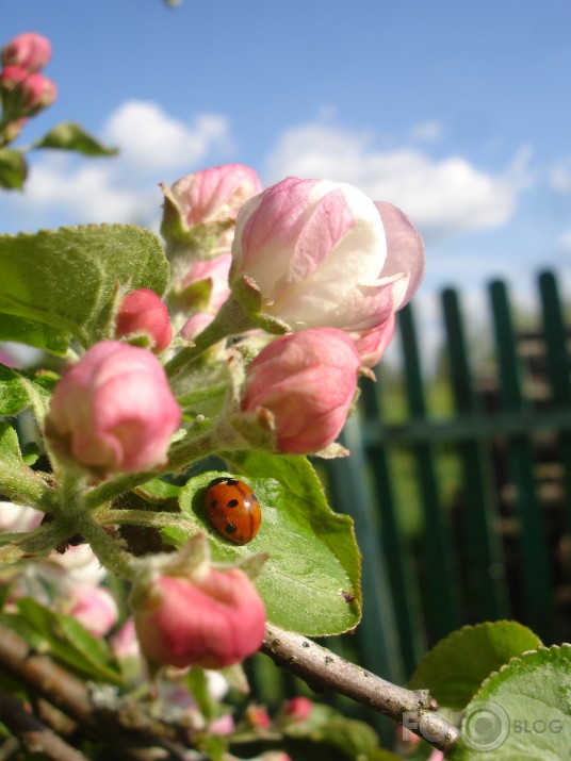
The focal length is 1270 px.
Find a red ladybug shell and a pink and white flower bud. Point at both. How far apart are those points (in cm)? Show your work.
Red ladybug shell: at (233, 510), depth ~ 13.4 cm
Pink and white flower bud: at (317, 255), depth ~ 12.7 cm
Gap in the image plane ~ 2.8 cm
Depth gap = 13.4 - 12.7 = 0.7 cm
Total distance = sqrt(gap in the image plane**2 + depth gap**2) = sqrt(2.8**2 + 0.7**2) = 2.9 cm
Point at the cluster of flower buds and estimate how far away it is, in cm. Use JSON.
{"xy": [271, 369], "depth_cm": 12.0}
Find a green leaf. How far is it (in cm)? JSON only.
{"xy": [291, 545], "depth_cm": 14.3}
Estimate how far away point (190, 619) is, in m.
0.109
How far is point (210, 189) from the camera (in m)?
0.148
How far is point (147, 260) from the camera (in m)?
0.126
